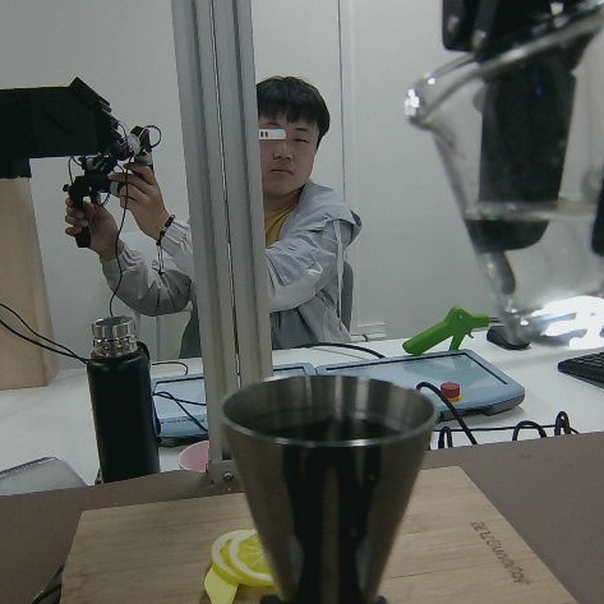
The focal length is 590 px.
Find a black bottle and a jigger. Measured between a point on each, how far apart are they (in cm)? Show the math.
Black bottle: pixel (119, 364), depth ≈ 67.6 cm
Jigger: pixel (328, 447), depth ≈ 13.3 cm
Difference in the image plane ≈ 19.6 cm
Depth difference = 67.6 − 13.3 = 54.3 cm
Total distance = √(difference in the image plane² + depth difference²) = √(19.6² + 54.3²) = 57.7 cm
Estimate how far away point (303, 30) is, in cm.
231.0
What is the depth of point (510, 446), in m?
0.594
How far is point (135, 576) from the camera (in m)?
0.411
